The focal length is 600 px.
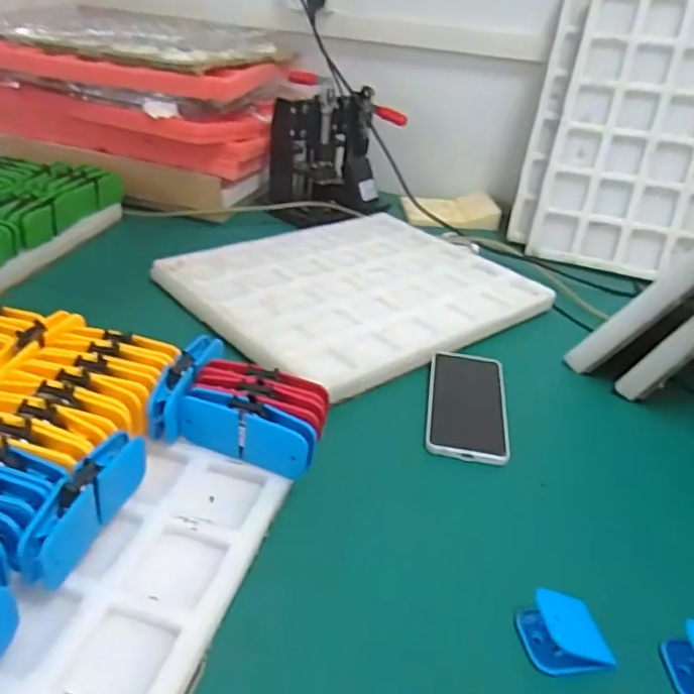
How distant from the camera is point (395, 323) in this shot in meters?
0.73

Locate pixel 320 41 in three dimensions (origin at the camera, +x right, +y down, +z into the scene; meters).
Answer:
(-0.048, -0.544, 1.074)

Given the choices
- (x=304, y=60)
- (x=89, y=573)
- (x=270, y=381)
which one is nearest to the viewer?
(x=89, y=573)

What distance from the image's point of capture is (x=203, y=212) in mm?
1001

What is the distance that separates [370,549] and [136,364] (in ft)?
0.84

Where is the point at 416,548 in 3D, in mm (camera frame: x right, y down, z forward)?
(59, 172, 516)

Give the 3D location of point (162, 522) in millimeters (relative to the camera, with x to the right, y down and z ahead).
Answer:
(-135, 128, 440)

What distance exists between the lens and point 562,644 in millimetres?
397

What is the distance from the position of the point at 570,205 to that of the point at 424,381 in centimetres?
50.8

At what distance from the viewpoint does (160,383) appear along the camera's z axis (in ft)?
1.63

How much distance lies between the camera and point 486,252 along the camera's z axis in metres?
1.00

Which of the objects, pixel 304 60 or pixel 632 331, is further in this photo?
pixel 304 60

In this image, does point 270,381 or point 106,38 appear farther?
point 106,38

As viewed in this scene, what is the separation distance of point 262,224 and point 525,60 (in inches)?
21.07

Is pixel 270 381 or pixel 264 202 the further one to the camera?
pixel 264 202

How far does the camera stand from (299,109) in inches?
38.42

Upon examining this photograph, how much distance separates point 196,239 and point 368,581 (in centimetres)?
63.3

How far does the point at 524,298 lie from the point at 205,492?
0.52 metres

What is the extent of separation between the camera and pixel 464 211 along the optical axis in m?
1.15

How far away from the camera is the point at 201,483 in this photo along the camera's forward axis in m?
0.48

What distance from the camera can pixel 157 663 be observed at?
0.35 metres

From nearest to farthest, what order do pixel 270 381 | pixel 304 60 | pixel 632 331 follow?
1. pixel 270 381
2. pixel 632 331
3. pixel 304 60

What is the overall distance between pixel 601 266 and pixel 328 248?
45.3 centimetres
